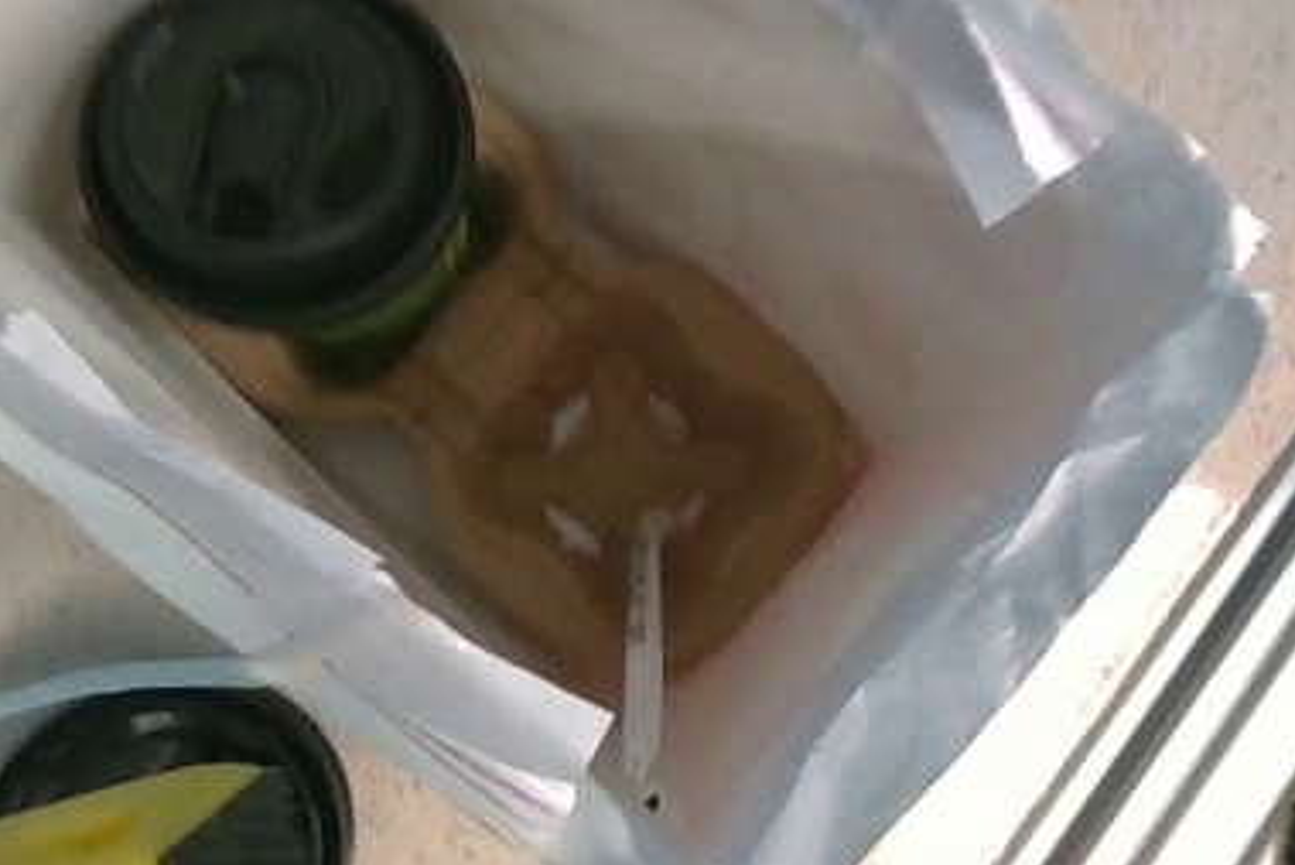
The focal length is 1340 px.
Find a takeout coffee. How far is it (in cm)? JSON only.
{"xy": [285, 148], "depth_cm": 29.5}
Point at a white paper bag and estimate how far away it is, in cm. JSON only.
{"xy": [1033, 148], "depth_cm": 19.5}
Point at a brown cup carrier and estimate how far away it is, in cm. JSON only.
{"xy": [640, 459], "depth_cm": 41.5}
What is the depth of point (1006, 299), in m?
0.258
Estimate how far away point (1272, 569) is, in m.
0.452
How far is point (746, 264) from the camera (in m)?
0.369
